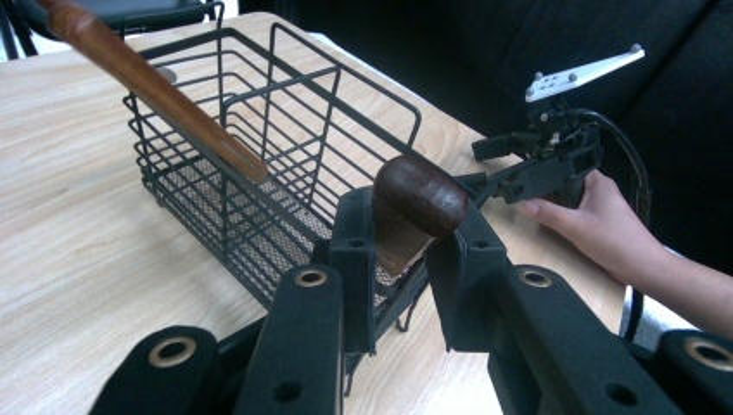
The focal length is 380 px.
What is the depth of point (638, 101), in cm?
98.8
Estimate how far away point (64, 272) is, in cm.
24.2
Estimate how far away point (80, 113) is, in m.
0.341
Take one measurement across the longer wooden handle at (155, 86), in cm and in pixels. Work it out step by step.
Physical size ≈ 1.0 cm
Opposite edges: (143, 102), (163, 76)
Size in pixels = sqrt((163 - 143)^2 + (102 - 76)^2) = 33 px
